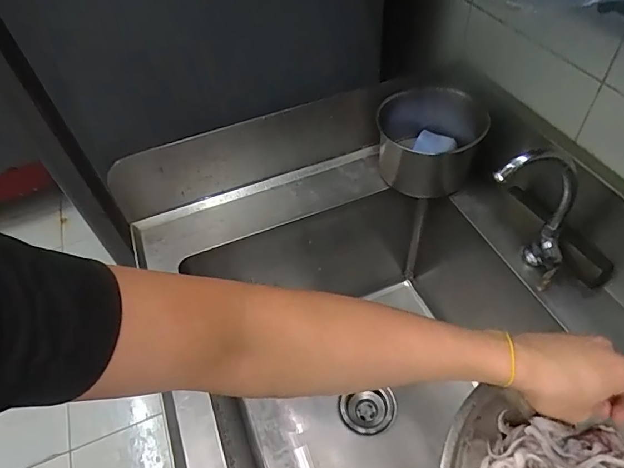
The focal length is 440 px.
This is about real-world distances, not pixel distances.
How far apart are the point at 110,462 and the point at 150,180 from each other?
1.04 m

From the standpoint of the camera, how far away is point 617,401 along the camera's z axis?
426mm

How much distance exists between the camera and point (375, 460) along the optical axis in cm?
87.0

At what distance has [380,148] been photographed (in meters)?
0.87

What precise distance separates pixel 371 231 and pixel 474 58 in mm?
385

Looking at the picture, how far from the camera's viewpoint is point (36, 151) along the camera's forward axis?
779 millimetres

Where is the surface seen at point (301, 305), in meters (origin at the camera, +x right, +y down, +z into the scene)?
(-0.008, 0.056, 0.345)

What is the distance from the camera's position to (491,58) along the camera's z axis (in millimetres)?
788

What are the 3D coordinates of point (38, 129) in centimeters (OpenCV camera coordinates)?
(-45.7, -17.5, 73.6)

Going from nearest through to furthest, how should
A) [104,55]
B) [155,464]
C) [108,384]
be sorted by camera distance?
1. [108,384]
2. [104,55]
3. [155,464]

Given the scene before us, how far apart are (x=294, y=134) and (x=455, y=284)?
0.58m

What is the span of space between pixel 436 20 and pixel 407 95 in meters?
0.14

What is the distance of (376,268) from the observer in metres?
1.03

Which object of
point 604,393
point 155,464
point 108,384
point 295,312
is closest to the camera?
point 108,384

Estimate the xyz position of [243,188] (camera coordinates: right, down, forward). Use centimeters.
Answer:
(-13.4, -8.9, 85.6)

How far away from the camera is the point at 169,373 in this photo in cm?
28.7

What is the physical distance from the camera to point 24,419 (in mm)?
1401

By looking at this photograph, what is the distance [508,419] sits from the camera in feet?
1.67

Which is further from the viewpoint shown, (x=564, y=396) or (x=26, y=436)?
(x=26, y=436)

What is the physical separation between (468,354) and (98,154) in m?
0.70

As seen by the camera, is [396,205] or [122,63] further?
[396,205]

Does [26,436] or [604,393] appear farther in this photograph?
[26,436]

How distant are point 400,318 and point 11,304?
0.27 metres
